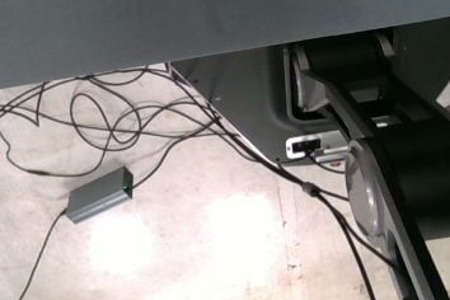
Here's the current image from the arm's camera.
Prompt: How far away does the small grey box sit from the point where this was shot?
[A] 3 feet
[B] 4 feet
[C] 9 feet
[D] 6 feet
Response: [B]

